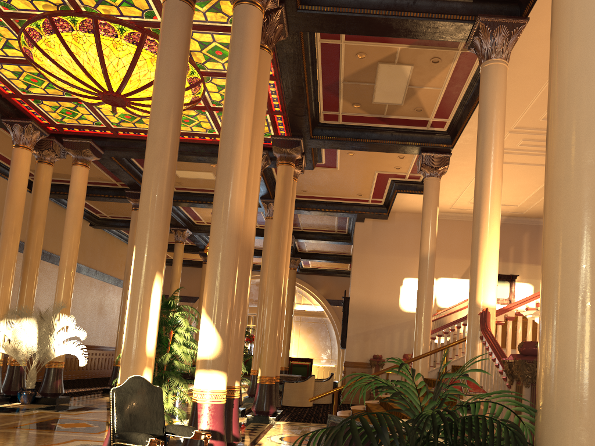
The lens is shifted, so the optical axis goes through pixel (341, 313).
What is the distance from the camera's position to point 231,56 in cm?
579

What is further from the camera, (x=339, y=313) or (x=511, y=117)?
(x=339, y=313)

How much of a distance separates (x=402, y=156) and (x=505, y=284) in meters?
6.41

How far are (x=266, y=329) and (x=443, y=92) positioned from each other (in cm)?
551

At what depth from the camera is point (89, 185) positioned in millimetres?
15450

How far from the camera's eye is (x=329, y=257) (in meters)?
23.2

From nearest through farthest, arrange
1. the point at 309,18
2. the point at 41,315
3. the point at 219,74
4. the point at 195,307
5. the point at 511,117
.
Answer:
the point at 309,18 → the point at 219,74 → the point at 511,117 → the point at 41,315 → the point at 195,307

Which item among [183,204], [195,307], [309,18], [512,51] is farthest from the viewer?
[195,307]

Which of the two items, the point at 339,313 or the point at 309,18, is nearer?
the point at 309,18

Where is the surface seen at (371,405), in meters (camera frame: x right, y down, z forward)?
(0.72, 1.85, 10.15)

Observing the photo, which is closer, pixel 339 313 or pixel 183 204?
pixel 183 204

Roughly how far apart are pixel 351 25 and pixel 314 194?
26.6ft

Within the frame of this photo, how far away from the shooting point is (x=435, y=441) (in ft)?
5.92

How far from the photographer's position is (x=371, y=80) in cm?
879

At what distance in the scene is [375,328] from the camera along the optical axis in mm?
16244

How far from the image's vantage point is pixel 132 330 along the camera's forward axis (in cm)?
545

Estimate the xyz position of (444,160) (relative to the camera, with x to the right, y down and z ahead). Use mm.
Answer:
(2243, -3264, 10814)

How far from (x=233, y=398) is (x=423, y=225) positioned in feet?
20.7

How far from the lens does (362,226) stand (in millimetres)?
16567

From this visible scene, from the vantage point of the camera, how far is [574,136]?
2.17m

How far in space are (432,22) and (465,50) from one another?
1.21 meters

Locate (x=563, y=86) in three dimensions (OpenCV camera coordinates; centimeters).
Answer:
(99, -100, 224)

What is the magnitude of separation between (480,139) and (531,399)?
3738mm
